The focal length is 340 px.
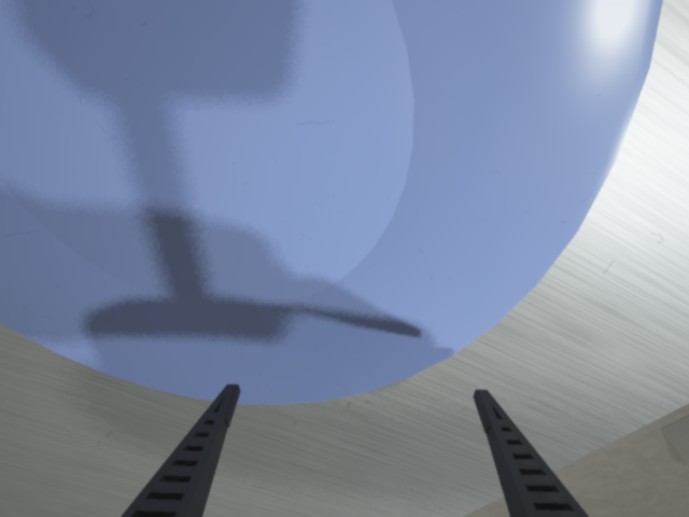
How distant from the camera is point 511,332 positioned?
0.507 feet

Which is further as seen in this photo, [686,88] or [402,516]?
[402,516]

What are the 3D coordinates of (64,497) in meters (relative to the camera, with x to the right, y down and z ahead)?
(-0.259, 0.220, 0.312)

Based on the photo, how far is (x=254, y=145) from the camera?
0.369ft

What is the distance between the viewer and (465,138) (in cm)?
10.1

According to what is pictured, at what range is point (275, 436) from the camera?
0.729 feet

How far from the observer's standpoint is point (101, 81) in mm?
105

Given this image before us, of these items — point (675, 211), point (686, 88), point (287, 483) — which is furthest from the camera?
point (287, 483)

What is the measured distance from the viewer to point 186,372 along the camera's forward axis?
0.558ft

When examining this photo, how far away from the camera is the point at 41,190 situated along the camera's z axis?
0.128 meters

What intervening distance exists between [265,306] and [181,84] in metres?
0.091

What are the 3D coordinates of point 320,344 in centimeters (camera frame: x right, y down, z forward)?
(-1.1, 3.9, 15.4)

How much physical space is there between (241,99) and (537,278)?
11.6 centimetres

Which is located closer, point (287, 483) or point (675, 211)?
point (675, 211)

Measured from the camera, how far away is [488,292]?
12.6 cm

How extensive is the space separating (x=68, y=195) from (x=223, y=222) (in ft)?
0.195

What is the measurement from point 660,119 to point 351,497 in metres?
0.294
